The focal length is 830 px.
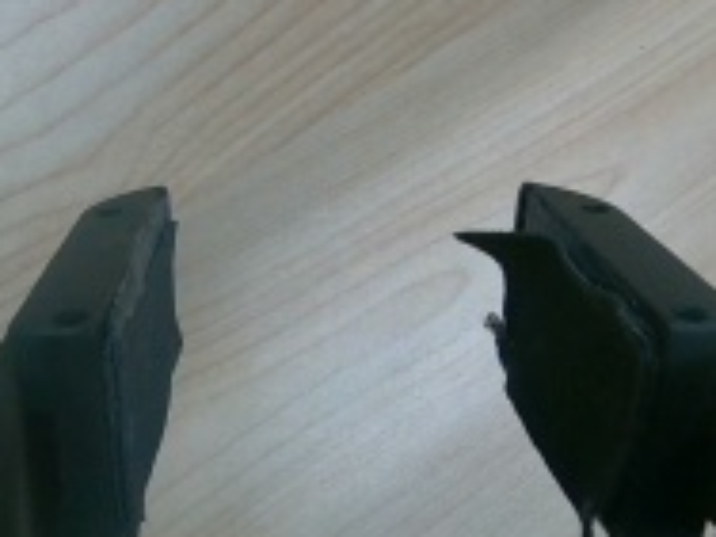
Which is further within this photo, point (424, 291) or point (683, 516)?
point (424, 291)

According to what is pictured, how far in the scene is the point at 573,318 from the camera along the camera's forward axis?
0.316 ft

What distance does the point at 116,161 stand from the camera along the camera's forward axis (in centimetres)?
17.4

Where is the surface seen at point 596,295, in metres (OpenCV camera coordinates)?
(0.025, 0.003, 0.091)

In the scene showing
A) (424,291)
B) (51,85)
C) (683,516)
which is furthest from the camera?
(424,291)

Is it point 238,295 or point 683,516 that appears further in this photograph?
point 238,295

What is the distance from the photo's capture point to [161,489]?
17.2cm

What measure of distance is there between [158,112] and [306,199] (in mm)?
38

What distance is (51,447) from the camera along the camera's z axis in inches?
3.10

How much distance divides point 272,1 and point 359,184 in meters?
0.046

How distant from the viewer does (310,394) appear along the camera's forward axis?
18.3cm

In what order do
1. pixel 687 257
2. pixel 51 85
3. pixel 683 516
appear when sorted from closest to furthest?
1. pixel 683 516
2. pixel 51 85
3. pixel 687 257

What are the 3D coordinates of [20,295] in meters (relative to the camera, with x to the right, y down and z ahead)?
(-0.071, 0.006, 0.166)

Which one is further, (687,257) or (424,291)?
(687,257)

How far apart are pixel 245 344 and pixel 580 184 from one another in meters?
0.091

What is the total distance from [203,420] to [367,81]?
0.086 m

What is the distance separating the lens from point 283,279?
18.3cm

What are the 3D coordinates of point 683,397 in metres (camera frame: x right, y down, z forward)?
(0.031, 0.012, 0.082)

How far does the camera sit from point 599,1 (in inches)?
8.38

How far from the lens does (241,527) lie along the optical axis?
176 millimetres

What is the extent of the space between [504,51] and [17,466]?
6.59 inches

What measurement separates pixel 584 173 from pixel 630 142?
0.61 inches

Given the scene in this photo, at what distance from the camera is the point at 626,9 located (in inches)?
8.46
